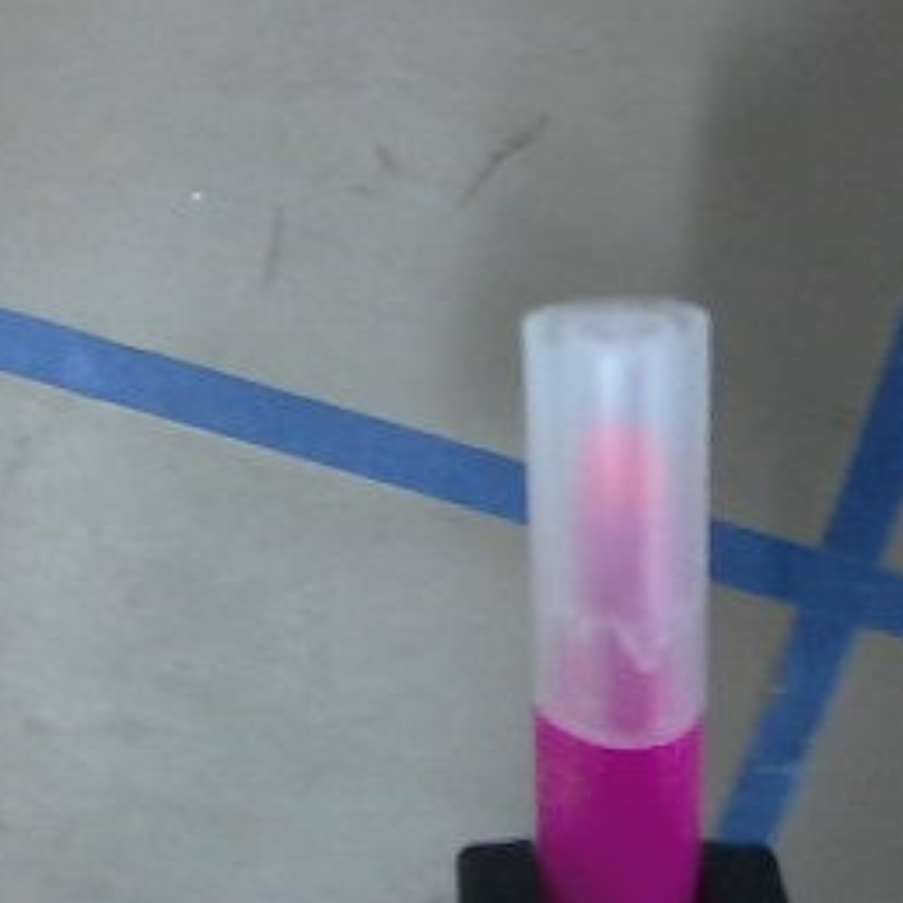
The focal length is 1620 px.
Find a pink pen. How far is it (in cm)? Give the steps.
Location: (614, 365)
Opposite edges: (537, 749), (698, 749)
Apparent size = 698 - 537 = 161 px
Actual size ~ 1.5 cm
Depth = focal length * actual size / apparent size = 1620 * 1.5 / 161 = 15.1 cm
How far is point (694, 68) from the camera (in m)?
0.242
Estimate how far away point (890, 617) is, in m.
0.260
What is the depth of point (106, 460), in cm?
26.2
